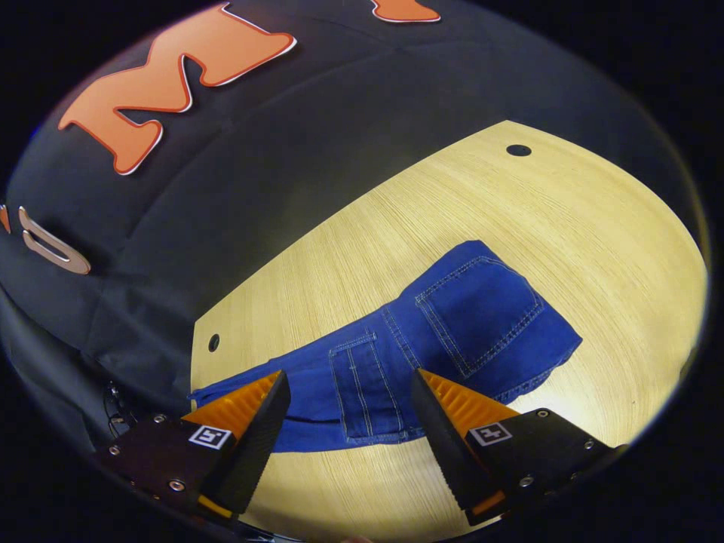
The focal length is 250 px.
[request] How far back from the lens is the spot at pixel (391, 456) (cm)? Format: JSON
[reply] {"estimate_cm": 20.0}
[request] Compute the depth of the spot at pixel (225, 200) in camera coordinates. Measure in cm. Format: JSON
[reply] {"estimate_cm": 36.8}
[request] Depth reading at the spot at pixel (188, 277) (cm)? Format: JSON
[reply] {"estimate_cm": 46.3}
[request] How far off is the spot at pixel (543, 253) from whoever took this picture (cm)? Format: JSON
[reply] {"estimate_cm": 24.3}
